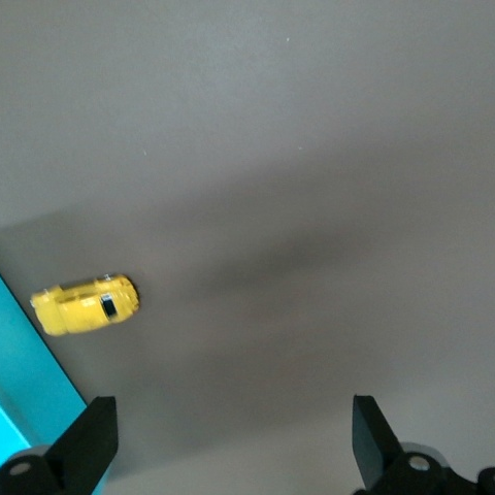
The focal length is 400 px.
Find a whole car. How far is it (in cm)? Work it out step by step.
Location: (86, 304)
Edge pixels: (37, 316), (138, 294)
Span in pixels = sqrt((138 - 37)^2 + (316 - 294)^2) = 103 px
Real span ≈ 10.3 cm
Depth = focal length * real span / span in pixels = 400 * 10.3 / 103 = 40.0 cm
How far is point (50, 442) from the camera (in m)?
0.391
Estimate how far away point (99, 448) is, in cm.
13.5
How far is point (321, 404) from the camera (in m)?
0.475
